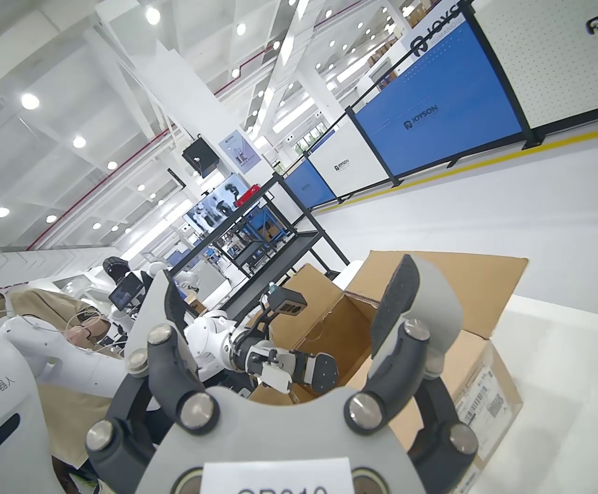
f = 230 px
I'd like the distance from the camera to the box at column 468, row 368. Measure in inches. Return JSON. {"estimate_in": 9.3}
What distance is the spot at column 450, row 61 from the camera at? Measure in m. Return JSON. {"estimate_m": 1.705}
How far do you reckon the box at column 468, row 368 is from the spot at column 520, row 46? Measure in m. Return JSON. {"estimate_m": 2.274}
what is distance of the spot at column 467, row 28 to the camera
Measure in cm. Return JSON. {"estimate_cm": 146.6}
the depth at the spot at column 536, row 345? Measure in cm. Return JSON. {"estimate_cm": 31.9}
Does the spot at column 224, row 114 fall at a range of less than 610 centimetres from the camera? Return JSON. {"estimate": true}
